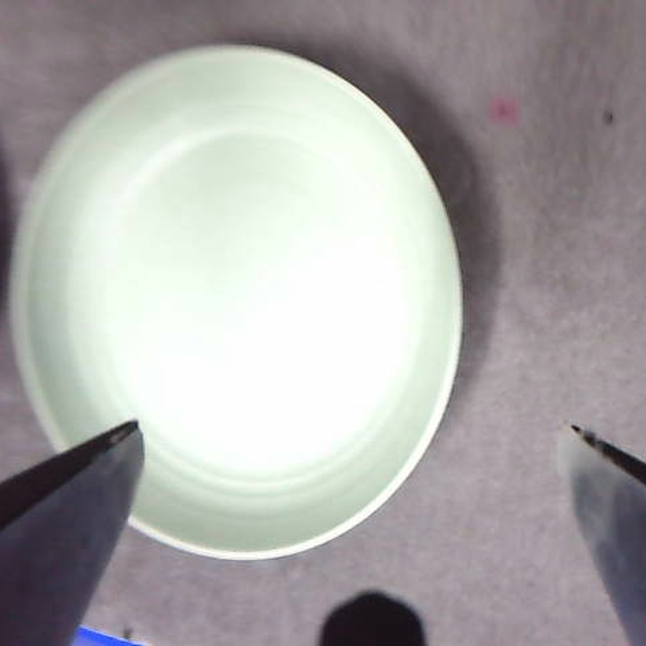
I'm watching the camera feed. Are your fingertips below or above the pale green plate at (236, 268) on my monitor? below
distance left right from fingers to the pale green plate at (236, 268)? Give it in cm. 5.5 to the left
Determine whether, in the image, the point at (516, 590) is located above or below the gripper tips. below
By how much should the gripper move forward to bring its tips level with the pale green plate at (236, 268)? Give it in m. 0.137
